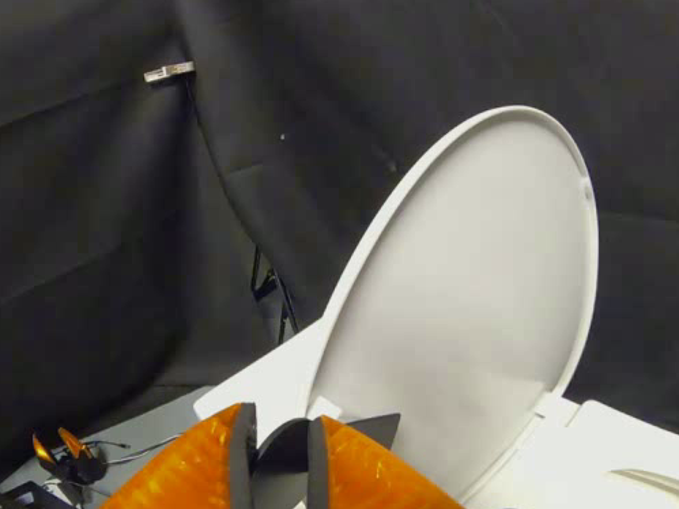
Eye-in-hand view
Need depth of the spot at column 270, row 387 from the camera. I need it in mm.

411 millimeters

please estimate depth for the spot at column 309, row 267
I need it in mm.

1118 millimeters

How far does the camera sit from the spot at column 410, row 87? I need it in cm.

65.6 centimeters

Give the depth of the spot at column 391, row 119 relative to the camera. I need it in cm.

72.0 centimeters

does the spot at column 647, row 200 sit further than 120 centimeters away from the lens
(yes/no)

no

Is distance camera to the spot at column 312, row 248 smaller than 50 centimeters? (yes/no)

no

